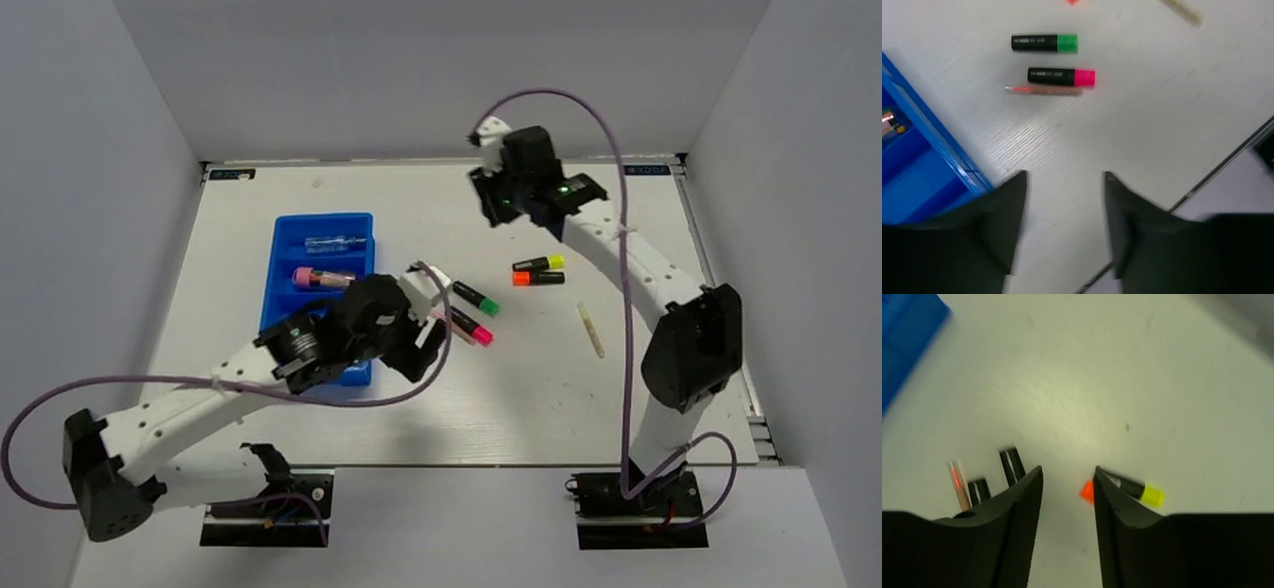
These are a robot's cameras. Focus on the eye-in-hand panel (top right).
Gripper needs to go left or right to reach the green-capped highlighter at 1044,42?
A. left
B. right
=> A
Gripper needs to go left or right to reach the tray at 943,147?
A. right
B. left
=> B
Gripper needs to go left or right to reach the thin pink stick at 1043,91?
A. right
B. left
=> B
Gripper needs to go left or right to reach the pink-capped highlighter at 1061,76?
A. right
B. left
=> B
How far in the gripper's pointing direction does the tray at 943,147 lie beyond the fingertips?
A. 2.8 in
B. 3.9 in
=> B
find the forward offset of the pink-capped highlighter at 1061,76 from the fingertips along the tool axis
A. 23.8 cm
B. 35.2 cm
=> A
